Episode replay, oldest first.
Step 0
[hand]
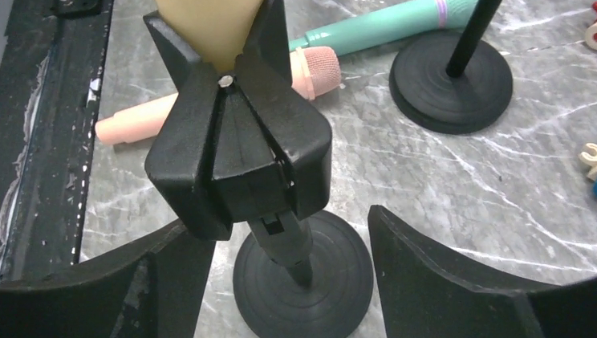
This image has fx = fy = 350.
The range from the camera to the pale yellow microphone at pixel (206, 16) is 3.7 inches.
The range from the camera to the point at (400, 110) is 13.2 inches.
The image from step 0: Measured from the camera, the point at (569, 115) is 12.5 inches away.
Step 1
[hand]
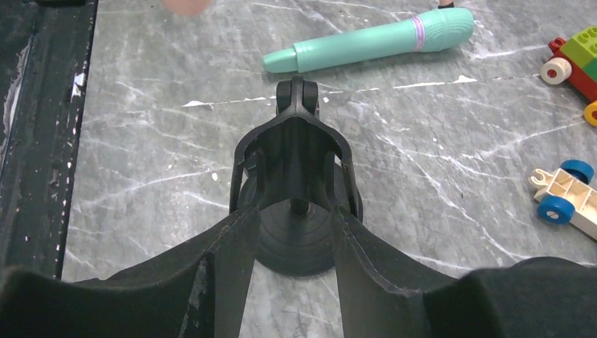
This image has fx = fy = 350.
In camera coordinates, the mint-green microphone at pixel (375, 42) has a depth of 14.6 inches.
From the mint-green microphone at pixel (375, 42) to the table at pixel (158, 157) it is 10.0 inches.
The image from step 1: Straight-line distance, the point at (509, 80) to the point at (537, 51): 2.5 inches.
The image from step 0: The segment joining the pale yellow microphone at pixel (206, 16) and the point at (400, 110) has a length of 10.7 inches.
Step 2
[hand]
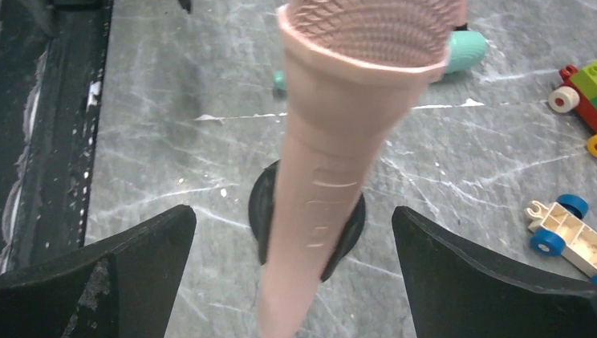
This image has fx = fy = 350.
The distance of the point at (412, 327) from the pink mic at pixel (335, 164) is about 10.6 inches.
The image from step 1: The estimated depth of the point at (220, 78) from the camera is 15.1 inches.
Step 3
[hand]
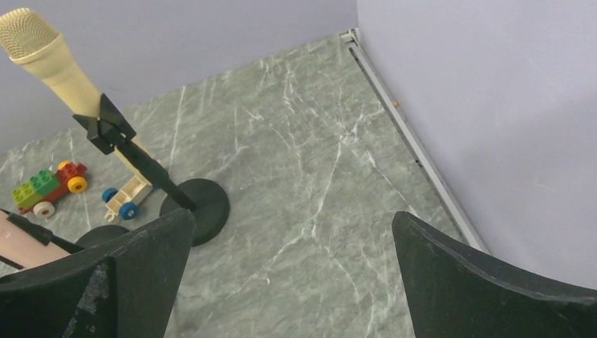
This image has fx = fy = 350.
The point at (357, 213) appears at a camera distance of 19.6 inches.
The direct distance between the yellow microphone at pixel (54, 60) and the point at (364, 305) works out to 17.0 inches.
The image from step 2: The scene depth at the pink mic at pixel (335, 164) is 4.4 inches.
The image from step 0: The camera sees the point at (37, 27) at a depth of 16.6 inches.
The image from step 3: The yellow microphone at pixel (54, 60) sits 13.1 inches from the camera.
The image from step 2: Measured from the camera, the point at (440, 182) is 14.3 inches away.
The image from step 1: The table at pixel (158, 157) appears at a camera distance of 13.6 inches.
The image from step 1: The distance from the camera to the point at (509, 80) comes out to 15.5 inches.
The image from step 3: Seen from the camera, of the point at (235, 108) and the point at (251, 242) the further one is the point at (235, 108).
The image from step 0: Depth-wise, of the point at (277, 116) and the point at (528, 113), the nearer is the point at (277, 116).
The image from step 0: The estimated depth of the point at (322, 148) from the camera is 2.9 inches.
